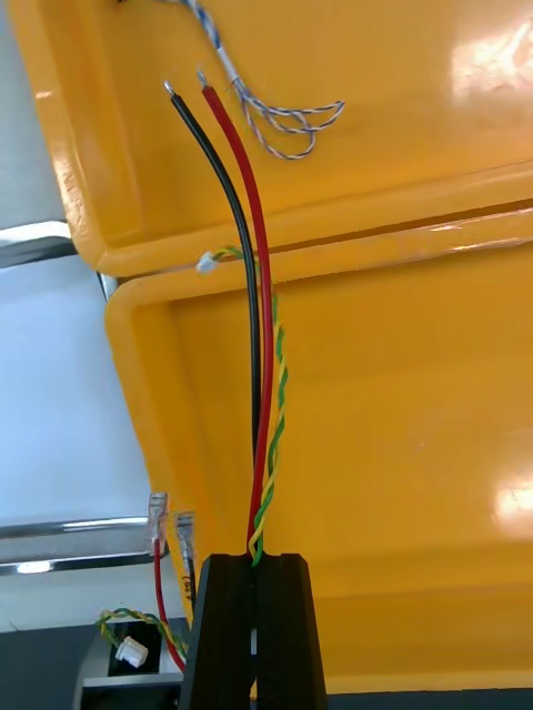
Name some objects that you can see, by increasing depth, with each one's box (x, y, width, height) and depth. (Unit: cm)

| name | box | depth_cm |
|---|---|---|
| blue white twisted wire | [163, 0, 182, 161] | 25.8 |
| yellow plastic tray | [10, 0, 523, 275] | 25.8 |
| yellow plastic tray | [107, 214, 426, 478] | 32.8 |

